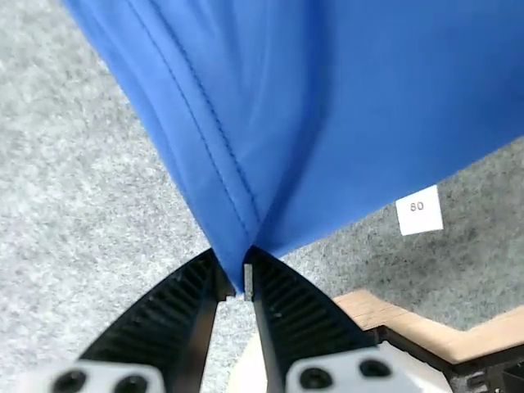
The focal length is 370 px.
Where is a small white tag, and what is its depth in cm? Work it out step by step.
Pixel: (417, 209)
Edges: (397, 214), (439, 207)
Apparent span = sqrt((439 - 397)^2 + (214 - 207)^2) = 43 px
Real span ≈ 1.9 cm
Distance from the camera = focal length * real span / apparent span = 370 * 1.9 / 43 = 16.3 cm
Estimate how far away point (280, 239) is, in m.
0.153
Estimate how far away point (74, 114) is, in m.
0.151
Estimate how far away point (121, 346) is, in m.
0.084
